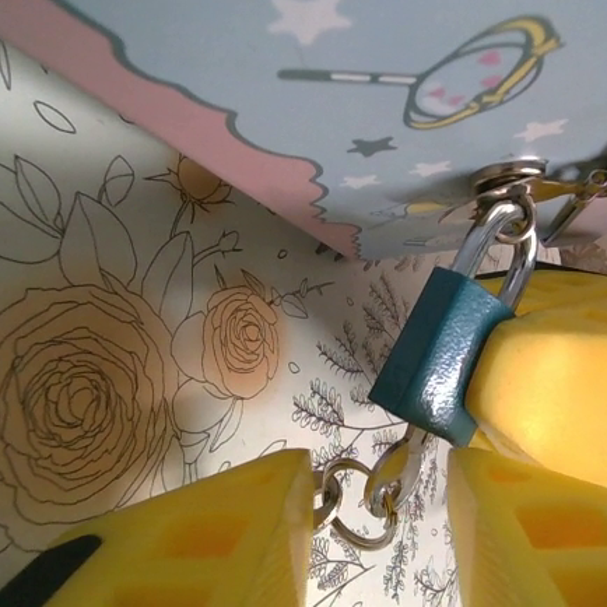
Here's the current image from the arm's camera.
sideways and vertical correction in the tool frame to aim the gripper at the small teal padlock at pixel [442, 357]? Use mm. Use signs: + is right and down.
(9, -20)
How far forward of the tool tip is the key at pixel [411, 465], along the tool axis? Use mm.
10
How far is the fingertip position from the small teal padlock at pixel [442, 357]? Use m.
0.023
